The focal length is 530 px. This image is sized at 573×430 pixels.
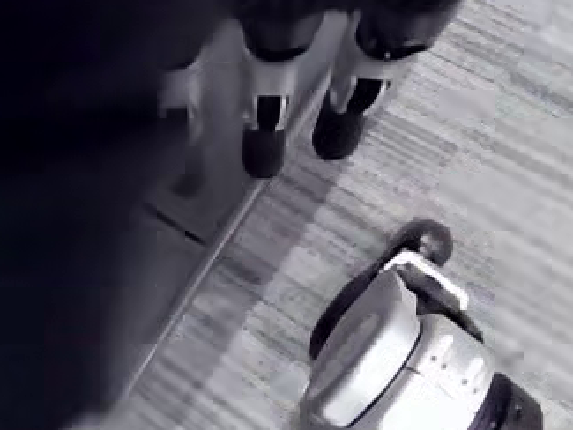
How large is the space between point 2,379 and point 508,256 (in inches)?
24.25

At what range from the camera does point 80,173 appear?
0.075m

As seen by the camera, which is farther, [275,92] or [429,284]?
[429,284]

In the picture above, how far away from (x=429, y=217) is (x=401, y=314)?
359 mm

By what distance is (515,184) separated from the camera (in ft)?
2.111

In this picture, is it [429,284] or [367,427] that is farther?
[429,284]

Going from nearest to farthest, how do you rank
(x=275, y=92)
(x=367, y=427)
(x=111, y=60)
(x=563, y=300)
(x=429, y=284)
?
1. (x=111, y=60)
2. (x=275, y=92)
3. (x=367, y=427)
4. (x=429, y=284)
5. (x=563, y=300)

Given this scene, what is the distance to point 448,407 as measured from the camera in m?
0.283

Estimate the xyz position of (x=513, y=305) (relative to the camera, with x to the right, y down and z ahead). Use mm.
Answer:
(243, 101, 618)

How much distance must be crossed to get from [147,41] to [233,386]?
618 mm

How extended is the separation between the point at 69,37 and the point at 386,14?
41 millimetres

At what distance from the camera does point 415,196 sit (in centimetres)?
65.2

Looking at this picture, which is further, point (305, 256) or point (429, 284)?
point (305, 256)

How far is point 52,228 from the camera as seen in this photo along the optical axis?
0.258 feet

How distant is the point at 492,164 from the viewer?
0.650 m

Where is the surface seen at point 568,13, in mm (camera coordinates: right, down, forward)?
(304, -218, 674)

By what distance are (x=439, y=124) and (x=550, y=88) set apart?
11.7 centimetres

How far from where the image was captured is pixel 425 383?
28.3 centimetres

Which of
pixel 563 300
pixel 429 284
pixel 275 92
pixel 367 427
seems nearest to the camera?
pixel 275 92

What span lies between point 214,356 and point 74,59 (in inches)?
24.34

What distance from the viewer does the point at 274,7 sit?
6.9cm

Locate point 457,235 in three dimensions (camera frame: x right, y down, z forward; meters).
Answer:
(0.188, 0.025, 0.639)

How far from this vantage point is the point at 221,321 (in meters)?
0.654
